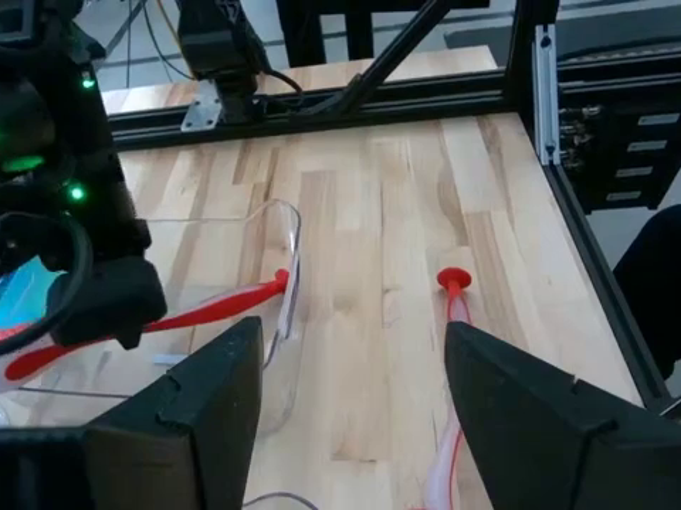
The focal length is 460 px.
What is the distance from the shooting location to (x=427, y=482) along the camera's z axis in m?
0.328

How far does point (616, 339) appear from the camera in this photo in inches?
15.12

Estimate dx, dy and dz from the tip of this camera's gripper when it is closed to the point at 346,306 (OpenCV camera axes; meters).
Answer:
(0.001, 0.029, 0.322)

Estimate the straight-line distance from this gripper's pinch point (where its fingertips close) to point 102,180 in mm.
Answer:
226

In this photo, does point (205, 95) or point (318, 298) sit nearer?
point (318, 298)

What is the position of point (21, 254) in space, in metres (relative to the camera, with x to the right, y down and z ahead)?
(-0.193, 0.000, 0.266)

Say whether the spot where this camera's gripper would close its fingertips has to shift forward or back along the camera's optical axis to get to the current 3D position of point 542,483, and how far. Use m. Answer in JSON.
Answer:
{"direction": "back", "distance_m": 0.040}

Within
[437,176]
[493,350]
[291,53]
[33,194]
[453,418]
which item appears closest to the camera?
[493,350]

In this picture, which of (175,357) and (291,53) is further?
(291,53)

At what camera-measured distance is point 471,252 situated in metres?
0.459

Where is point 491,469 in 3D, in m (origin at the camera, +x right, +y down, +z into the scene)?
(0.028, 0.039, 0.085)

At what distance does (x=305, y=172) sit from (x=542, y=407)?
1.703 feet

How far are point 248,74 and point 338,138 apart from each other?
14.1cm

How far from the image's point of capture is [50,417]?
15.22 inches

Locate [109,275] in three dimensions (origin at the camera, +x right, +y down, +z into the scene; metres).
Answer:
(-0.131, 0.012, 0.254)

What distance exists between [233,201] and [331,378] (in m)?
0.262

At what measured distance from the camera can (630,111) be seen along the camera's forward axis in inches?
23.35

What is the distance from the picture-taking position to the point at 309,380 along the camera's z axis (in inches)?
15.24

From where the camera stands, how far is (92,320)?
0.239 m

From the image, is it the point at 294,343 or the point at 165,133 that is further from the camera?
the point at 165,133

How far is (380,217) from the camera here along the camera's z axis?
50.3 centimetres

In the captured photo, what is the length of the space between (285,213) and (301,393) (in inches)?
8.61

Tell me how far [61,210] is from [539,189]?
0.453 metres

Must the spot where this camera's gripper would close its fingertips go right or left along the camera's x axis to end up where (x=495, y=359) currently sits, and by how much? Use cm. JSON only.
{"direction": "right", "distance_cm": 2.4}

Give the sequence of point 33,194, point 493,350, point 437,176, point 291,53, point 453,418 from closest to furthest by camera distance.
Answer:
point 493,350
point 33,194
point 453,418
point 437,176
point 291,53

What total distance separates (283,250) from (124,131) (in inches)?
13.86

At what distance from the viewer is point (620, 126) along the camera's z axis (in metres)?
0.610
